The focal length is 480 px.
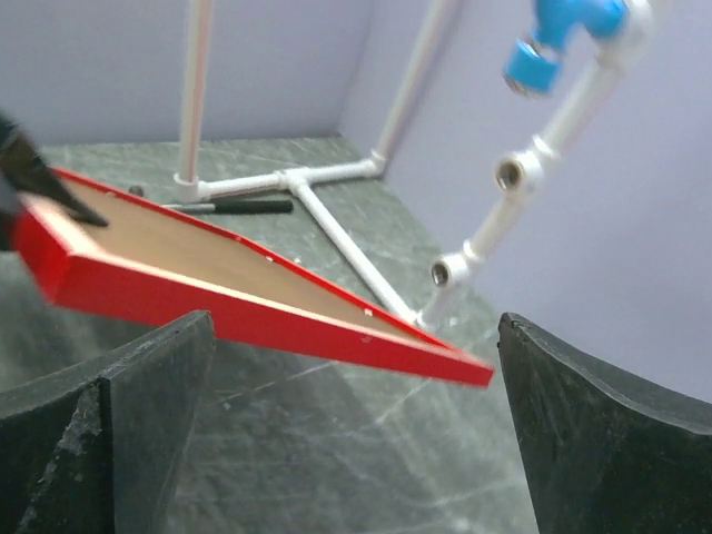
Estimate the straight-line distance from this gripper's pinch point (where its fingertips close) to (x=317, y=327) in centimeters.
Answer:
10.3

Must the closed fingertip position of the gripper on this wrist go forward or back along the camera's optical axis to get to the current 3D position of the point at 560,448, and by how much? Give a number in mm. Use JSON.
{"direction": "back", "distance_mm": 48}

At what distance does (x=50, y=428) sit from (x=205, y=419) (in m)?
0.471

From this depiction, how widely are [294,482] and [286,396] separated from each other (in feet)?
0.322

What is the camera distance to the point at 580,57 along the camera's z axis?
600mm

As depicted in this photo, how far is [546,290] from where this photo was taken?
69.9cm

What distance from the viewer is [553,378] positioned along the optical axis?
0.105 meters

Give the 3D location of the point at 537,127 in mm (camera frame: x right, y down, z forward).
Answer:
(256, -196, 667)

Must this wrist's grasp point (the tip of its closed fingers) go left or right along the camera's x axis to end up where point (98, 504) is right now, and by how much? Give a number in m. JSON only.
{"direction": "left", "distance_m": 0.048}

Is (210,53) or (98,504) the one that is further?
(210,53)

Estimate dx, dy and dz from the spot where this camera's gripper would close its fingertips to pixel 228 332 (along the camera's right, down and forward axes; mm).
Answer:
(-56, 11, 66)

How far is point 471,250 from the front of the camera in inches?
21.54

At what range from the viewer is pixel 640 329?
0.594 metres

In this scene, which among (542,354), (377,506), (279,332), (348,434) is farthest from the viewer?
(348,434)

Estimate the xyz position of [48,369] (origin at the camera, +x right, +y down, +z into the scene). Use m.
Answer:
(-0.318, 0.106, 0.507)

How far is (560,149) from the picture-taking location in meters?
0.446

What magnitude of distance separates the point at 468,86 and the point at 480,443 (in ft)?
1.741

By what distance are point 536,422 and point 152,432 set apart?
0.091m

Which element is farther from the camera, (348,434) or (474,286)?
(474,286)

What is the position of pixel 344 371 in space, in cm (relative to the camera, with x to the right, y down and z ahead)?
(-1.4, 13.0, 60.8)

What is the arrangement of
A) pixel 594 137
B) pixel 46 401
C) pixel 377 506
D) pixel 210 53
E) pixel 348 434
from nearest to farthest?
pixel 46 401
pixel 377 506
pixel 348 434
pixel 594 137
pixel 210 53

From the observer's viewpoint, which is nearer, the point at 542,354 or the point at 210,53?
the point at 542,354

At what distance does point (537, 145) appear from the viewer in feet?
1.469

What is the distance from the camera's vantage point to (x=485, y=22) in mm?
708

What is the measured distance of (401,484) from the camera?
524mm

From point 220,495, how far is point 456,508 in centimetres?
25.0
